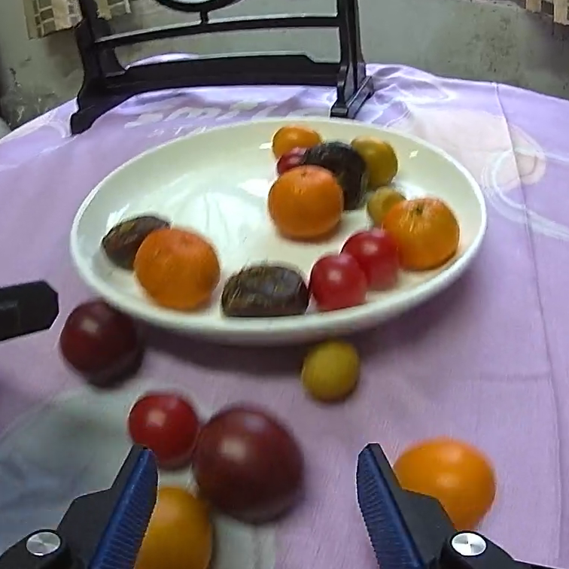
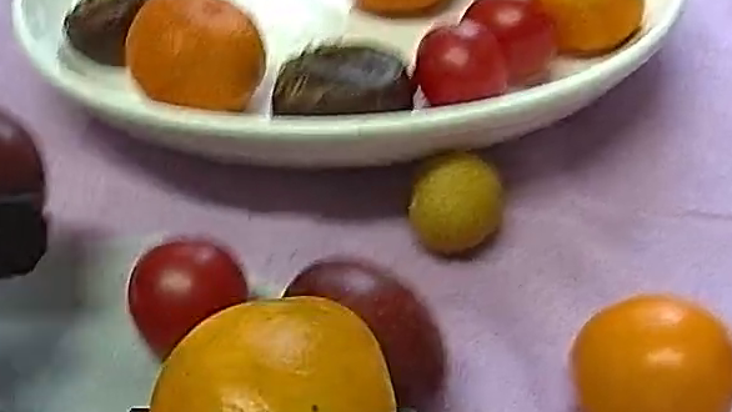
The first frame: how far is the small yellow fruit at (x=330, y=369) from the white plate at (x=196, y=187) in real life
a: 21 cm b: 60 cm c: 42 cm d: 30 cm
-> a
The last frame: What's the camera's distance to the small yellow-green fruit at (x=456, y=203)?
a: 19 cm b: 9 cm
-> a
